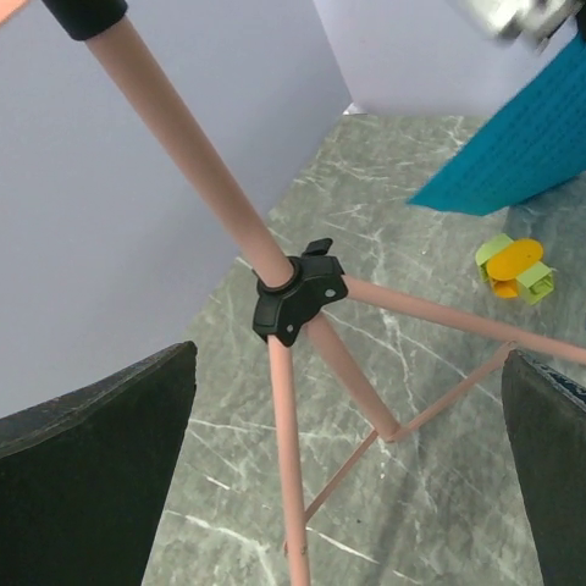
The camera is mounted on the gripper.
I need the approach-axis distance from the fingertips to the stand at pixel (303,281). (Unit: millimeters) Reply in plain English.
Ignoring sideways offset, the stand at pixel (303,281) is ahead of the fingertips along the gripper's axis by 116 mm.

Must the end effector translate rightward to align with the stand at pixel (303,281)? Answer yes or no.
no

